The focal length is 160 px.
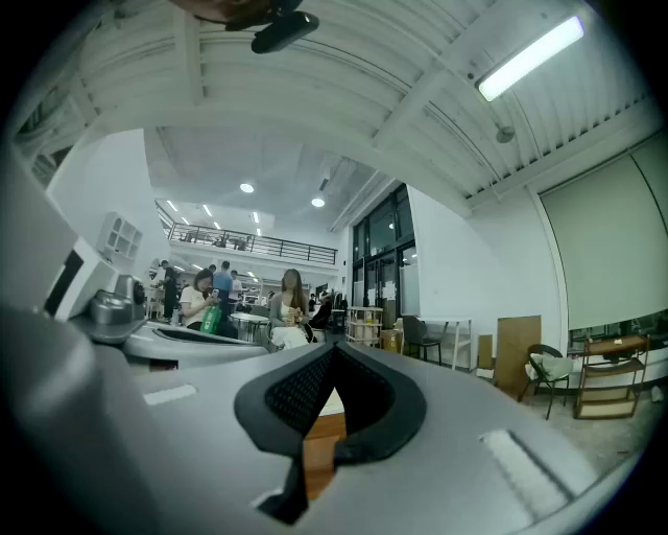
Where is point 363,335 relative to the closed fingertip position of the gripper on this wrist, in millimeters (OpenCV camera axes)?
(516, 1275, 2709)

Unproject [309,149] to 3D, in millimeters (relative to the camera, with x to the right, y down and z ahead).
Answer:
(-841, -3563, 4170)

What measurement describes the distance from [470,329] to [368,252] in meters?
4.25

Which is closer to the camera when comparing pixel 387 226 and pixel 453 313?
pixel 453 313

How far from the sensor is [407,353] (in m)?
2.41

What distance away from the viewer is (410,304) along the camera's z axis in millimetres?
3493

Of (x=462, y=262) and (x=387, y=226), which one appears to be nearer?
(x=462, y=262)

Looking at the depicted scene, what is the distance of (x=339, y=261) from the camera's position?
696.9 centimetres

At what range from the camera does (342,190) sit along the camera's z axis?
18.665ft

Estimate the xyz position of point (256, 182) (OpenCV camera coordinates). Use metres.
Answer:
(-3.177, -3.293, 5.394)

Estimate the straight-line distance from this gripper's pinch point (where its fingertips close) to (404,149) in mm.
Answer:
2068

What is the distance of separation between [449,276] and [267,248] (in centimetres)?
650.9

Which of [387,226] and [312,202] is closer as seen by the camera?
[387,226]

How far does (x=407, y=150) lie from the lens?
58.00 inches

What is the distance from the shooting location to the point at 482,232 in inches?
73.50

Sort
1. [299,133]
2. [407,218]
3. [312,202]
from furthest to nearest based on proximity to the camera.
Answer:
[312,202] → [407,218] → [299,133]

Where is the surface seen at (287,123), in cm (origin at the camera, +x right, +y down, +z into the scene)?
(-43.3, -124.7, 107.2)

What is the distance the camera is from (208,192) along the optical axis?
5.55 m

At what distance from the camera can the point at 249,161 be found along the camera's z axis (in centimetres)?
450.3

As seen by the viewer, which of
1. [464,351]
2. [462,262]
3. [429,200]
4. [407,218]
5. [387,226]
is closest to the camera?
[464,351]

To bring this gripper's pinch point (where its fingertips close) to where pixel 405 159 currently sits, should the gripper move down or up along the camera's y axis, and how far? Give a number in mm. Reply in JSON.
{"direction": "up", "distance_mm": 1244}

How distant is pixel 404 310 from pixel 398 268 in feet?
3.66

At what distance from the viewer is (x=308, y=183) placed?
5.53 metres

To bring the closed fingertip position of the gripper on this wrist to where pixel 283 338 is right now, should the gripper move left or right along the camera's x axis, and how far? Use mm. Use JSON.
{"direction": "left", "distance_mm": 468}

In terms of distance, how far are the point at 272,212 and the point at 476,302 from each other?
786.0 cm

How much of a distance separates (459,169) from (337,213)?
5.79 m

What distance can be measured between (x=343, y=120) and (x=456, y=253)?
2.54 meters
